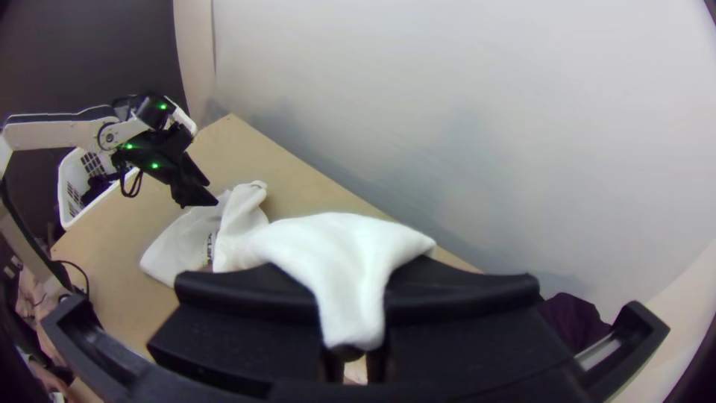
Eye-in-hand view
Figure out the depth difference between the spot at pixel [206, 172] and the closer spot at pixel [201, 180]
127 millimetres
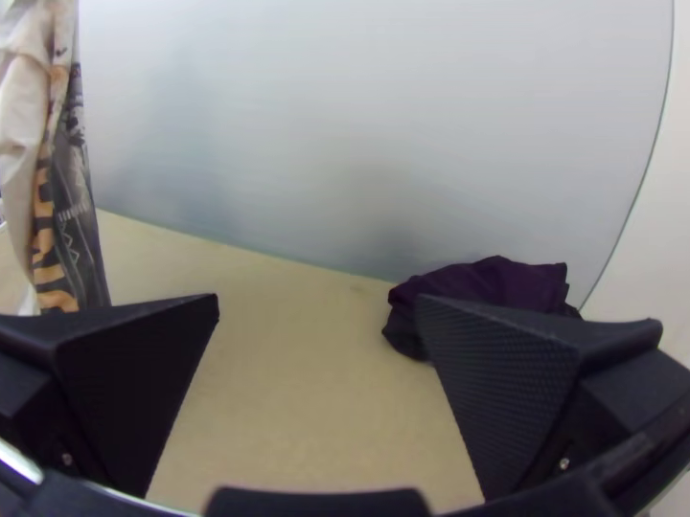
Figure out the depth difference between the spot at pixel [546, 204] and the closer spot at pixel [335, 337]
108 millimetres
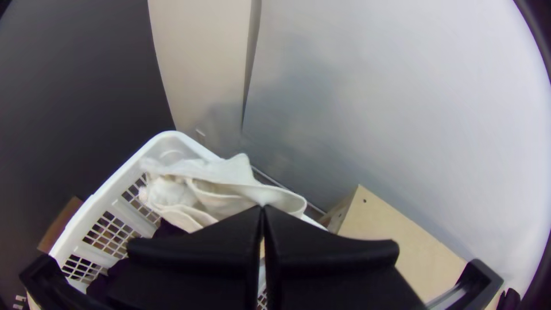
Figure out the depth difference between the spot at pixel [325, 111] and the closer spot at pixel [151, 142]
84 millimetres
